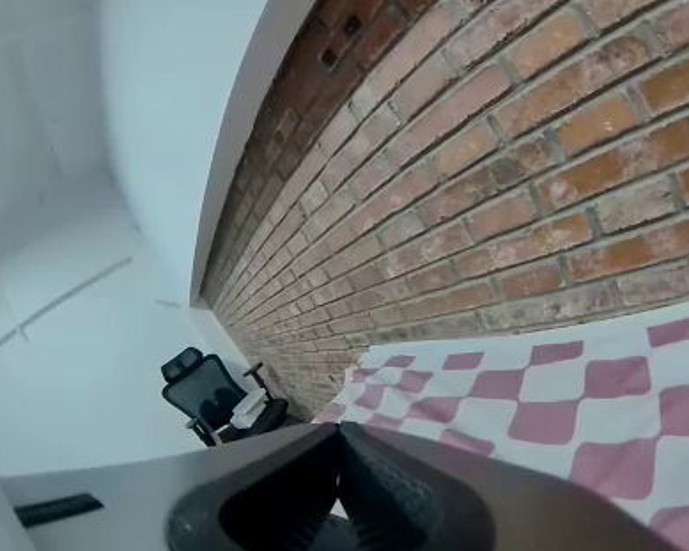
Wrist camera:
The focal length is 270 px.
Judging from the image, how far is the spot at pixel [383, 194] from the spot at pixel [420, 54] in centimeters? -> ~25.1 centimeters
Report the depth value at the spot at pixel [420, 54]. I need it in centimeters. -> ~33.7 centimeters
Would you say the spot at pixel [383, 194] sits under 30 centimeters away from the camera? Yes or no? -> No
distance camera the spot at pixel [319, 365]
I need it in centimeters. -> ~116.2 centimeters
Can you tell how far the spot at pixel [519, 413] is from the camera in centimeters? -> ~28.5 centimeters
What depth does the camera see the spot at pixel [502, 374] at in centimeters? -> ~37.6 centimeters
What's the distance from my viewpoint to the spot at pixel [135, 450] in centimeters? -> ~170.2 centimeters
